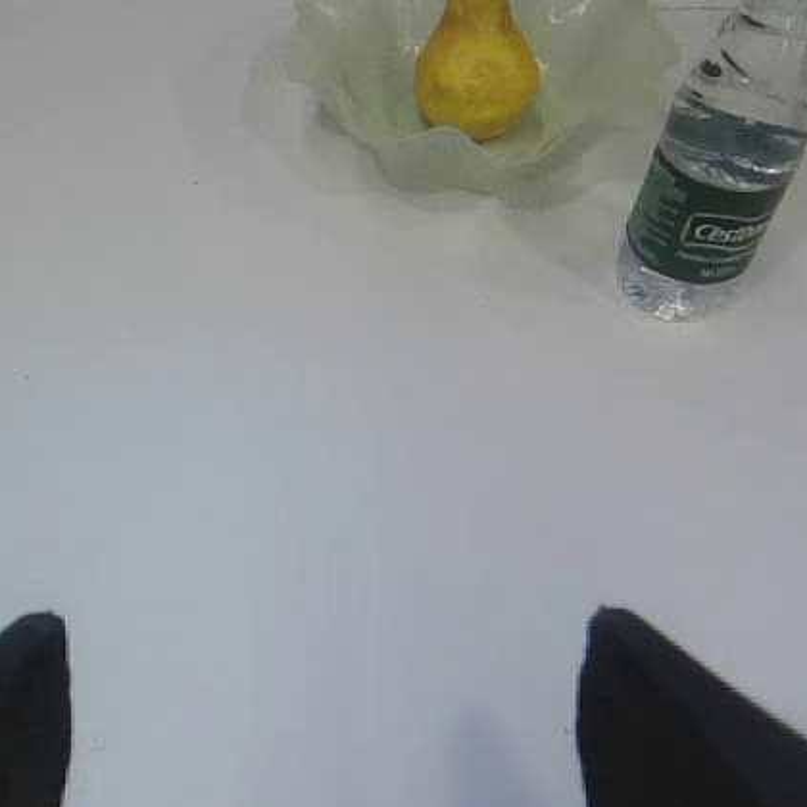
Is the bottle leftward or rightward of the gripper? Tell me briefly.
Right, as far as I can tell.
Tell me how much farther the gripper must advance to line up with the bottle. Tell me briefly.
That'd be 28.7 centimetres.
Where does the bottle lie vertically with respect to the gripper's line of approach, according to the wrist camera? Tell me briefly.
That's 5.9 centimetres up, gripper frame.
